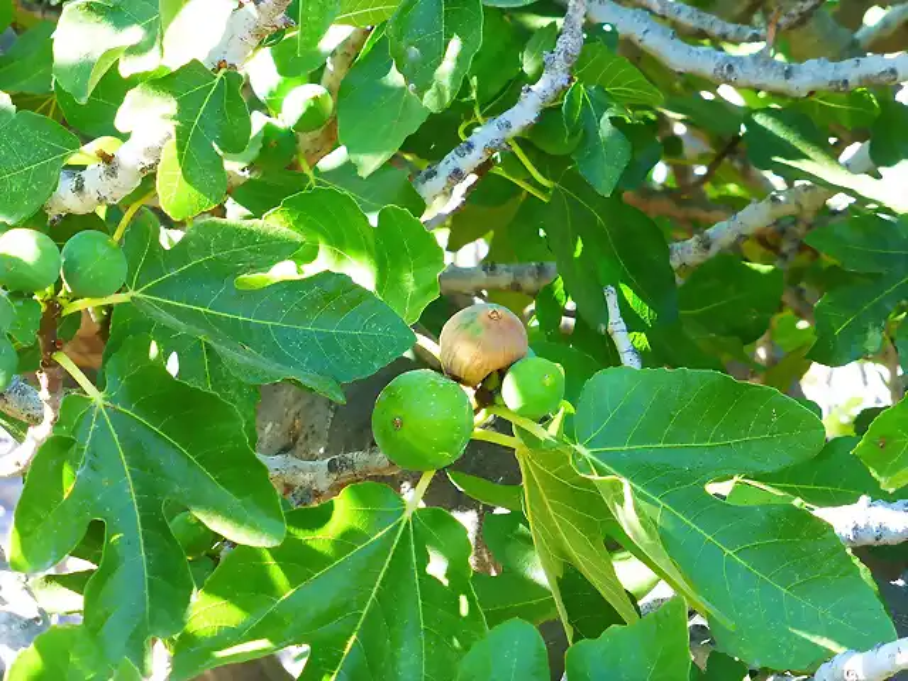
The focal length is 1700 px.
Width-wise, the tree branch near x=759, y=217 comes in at 13 mm.
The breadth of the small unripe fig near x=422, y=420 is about 29 mm.
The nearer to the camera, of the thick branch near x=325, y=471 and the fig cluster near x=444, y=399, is the fig cluster.
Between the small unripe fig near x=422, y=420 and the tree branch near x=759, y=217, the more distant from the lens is the tree branch.
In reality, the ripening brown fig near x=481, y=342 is 28 mm wide.
